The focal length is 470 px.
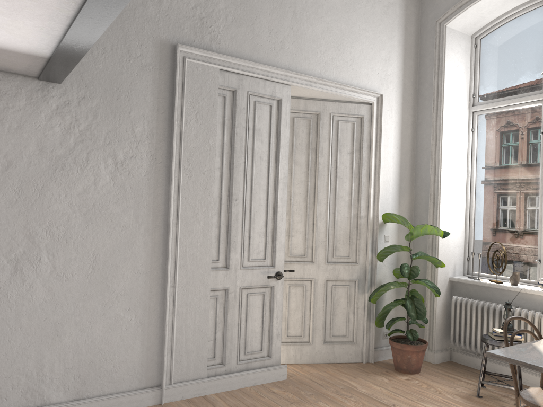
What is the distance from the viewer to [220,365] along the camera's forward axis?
4.15 metres

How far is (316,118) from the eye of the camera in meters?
5.03

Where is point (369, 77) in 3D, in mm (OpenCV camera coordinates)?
(1063, -1405, 5082)

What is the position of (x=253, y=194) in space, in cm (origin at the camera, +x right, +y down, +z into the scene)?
(-17, -12, 432)

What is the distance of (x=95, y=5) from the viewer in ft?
6.71

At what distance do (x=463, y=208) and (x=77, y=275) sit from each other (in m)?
4.15

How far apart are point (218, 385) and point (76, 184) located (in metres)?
2.07

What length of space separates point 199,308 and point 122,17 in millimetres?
2419

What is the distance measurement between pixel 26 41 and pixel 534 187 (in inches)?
185

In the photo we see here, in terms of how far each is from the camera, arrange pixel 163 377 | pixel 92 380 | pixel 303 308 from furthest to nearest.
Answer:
pixel 303 308 > pixel 163 377 > pixel 92 380

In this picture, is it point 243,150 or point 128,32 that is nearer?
point 128,32

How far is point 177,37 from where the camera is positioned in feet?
12.7

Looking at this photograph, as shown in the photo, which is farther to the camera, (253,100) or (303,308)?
(303,308)

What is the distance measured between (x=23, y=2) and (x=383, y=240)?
4.11m

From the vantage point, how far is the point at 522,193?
4.94 m

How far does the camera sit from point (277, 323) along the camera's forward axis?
4476 mm

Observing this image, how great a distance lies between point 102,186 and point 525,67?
4409 millimetres

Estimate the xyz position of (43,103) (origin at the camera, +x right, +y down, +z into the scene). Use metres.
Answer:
(-1.61, -0.74, 3.33)

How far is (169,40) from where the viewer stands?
151 inches

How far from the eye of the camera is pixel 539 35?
15.9 ft

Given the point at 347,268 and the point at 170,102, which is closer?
the point at 170,102

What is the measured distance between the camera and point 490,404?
13.3ft

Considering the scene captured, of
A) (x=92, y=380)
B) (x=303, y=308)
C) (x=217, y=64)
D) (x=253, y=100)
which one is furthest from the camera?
(x=303, y=308)
